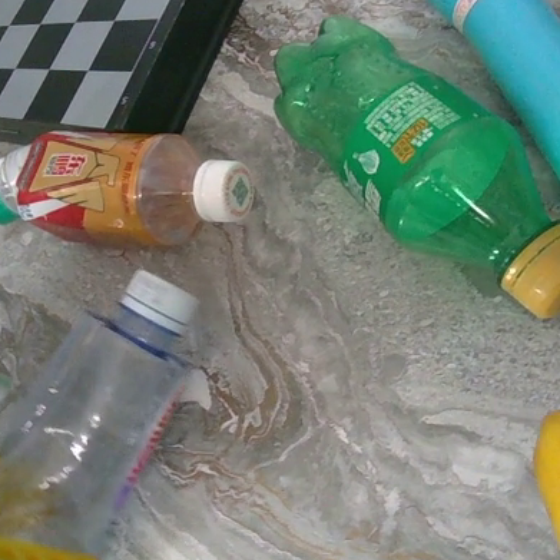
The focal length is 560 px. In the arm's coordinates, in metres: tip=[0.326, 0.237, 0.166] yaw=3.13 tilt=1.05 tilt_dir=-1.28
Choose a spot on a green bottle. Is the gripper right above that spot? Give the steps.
Green bottle: at (440, 166)
Where the gripper would land: (443, 503)
Error right in the image ≈ 0.031 m
Error up in the image ≈ 0.102 m
Image right, in the arm's axes = (cos(yaw), sin(yaw)) = (cos(3.13), sin(3.13)) = (-1.000, 0.012)
Image up, in the arm's axes = (-sin(yaw), cos(yaw)) = (-0.012, -1.000)
Move = error right × image right + error up × image up = 0.031 × (-1.000, 0.012) + 0.102 × (-0.012, -1.000) = (-0.032, -0.102) m
New position = tip + move = (0.326, 0.237) + (-0.032, -0.102) = (0.294, 0.135) m
Length of the move = √((-0.032)² + (-0.102)²) = 0.107 m
Lined up (within 0.02 m)? 0.107 ≥ 0.02, so no
